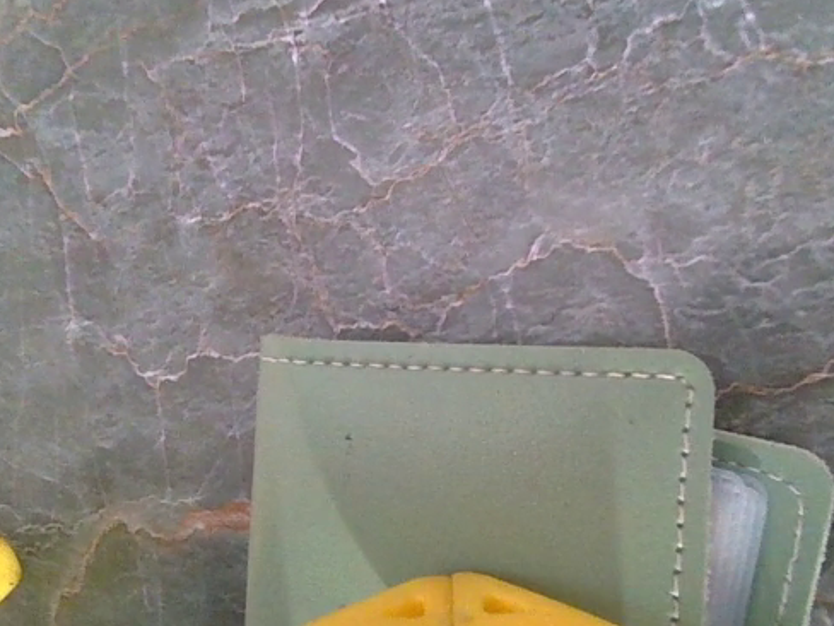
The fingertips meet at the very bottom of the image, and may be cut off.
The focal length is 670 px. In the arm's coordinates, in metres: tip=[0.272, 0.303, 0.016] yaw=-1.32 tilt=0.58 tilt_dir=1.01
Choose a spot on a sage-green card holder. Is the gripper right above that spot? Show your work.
Sage-green card holder: at (540, 467)
Going straight down, the gripper lands at: (464, 594)
Error right in the image: about 0.015 m
Error up in the image: about 0.022 m
Image right, in the arm's axes = (cos(yaw), sin(yaw)) = (cos(-1.32), sin(-1.32)) = (0.248, -0.969)
Image up, in the arm's axes = (-sin(yaw), cos(yaw)) = (0.969, 0.248)
Move = error right * image right + error up * image up = 0.015 * (0.248, -0.969) + 0.022 * (0.969, 0.248) = (0.025, -0.009) m
New position = tip + move = (0.272, 0.303) + (0.025, -0.009) = (0.297, 0.294) m
Length of the move = sqrt(0.025^2 + (-0.009)^2) = 0.027 m
Lined up (within 0.02 m)? 0.027 >= 0.02, so no
